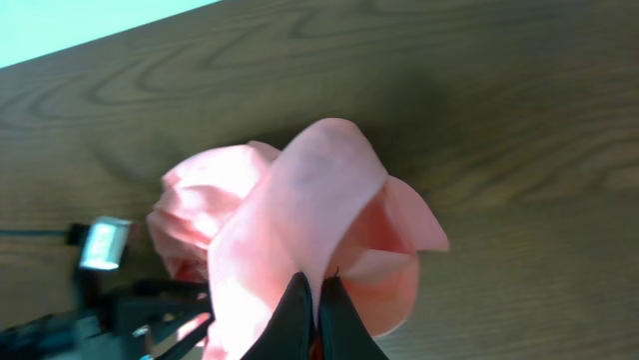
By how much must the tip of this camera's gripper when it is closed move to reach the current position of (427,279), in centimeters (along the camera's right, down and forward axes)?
(10.6, 6.1, 21.3)

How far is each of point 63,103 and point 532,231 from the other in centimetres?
65.1

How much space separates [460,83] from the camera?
0.349 metres

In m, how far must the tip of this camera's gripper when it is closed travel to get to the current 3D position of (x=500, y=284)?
0.265

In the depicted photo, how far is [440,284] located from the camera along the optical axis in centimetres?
30.4

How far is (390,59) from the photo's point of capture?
378 millimetres

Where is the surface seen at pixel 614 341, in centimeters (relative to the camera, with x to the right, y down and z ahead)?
(24.2, 13.2, 26.1)

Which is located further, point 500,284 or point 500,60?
point 500,60

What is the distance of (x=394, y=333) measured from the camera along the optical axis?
30.3cm

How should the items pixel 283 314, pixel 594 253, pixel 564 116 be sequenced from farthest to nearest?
pixel 564 116
pixel 594 253
pixel 283 314

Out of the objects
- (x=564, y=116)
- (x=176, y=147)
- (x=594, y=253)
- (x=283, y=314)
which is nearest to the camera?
(x=283, y=314)

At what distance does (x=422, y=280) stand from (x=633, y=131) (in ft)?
0.777

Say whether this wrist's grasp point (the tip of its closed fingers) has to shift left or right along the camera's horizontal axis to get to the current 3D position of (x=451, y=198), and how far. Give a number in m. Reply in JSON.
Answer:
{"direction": "right", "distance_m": 0.134}

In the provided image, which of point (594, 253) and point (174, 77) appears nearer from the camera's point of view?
point (594, 253)

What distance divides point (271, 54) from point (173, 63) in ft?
0.499

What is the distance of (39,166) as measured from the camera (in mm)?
479

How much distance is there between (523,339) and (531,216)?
10.8 cm

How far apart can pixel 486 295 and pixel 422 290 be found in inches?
2.18

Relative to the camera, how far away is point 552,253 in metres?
0.287

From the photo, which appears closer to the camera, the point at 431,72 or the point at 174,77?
the point at 431,72

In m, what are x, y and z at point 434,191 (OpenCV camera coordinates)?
(0.119, 0.013, 0.326)

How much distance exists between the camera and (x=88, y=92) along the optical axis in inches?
19.42

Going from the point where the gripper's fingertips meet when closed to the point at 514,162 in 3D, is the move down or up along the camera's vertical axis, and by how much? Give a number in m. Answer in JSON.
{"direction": "up", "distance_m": 0.051}

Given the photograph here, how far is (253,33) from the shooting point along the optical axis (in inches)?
17.34

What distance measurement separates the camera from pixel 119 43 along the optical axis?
50.5 centimetres

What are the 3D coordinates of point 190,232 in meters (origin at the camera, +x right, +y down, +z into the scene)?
(-0.130, 0.055, 0.333)

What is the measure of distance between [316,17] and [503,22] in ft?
0.725
